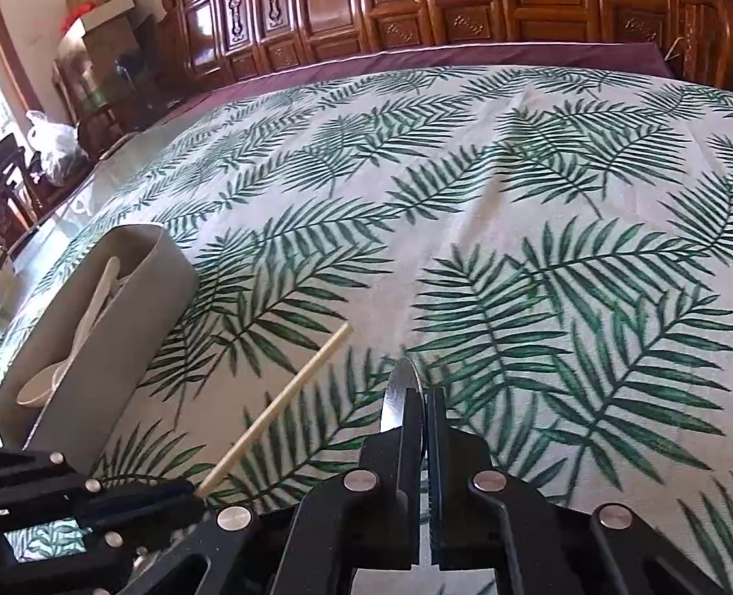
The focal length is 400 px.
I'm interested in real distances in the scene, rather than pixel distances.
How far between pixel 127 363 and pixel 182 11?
189.7 cm

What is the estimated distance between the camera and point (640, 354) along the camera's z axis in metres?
0.154

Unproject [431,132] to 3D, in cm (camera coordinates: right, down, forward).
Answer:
(5.8, -15.5, 35.0)

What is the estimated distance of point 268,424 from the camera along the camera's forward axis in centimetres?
19.4

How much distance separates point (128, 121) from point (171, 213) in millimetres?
1608

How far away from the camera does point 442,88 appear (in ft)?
1.398

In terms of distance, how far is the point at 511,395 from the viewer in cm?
16.5

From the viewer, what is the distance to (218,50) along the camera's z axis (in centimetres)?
140.1

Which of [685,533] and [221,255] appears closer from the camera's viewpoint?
[685,533]

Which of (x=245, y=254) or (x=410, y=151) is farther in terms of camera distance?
(x=410, y=151)

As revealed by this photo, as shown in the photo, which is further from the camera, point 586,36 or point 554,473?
point 586,36

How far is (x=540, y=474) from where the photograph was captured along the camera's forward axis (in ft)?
0.452

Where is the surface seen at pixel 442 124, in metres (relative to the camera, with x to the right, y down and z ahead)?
(0.070, -0.167, 0.357)

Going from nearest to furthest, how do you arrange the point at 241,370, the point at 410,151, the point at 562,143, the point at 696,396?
the point at 696,396 < the point at 241,370 < the point at 562,143 < the point at 410,151

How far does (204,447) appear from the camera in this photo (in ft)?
0.646

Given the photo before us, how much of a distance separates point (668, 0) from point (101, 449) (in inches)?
50.28

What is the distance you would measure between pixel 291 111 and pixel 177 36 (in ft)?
5.183

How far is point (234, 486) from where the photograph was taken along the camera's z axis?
0.577 feet

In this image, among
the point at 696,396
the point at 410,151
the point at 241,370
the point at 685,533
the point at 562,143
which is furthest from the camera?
the point at 410,151

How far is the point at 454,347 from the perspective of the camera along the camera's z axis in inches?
7.53

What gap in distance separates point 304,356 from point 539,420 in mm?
126

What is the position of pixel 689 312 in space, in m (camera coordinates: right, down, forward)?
(0.163, 0.007, 0.155)

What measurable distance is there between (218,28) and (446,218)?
1.683m
